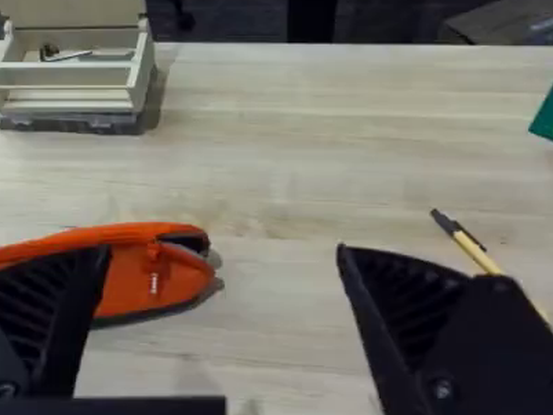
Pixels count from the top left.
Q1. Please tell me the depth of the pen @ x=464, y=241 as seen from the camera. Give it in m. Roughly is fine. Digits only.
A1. 0.54

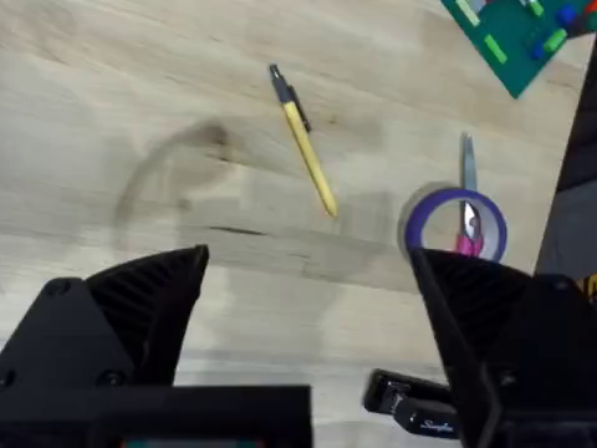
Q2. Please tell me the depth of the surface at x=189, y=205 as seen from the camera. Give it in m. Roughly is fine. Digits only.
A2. 0.39

